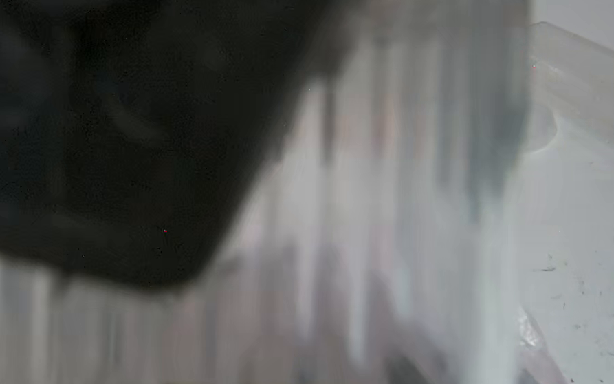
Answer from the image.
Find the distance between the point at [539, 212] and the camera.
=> 505 mm from the camera.
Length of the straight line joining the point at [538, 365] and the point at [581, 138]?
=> 405 mm
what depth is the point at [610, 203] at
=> The camera is 487 mm from the point at [610, 203].
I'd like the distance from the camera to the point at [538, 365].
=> About 177 mm from the camera.
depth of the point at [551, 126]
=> Around 544 mm.
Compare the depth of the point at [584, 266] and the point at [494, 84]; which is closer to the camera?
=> That's the point at [494, 84].
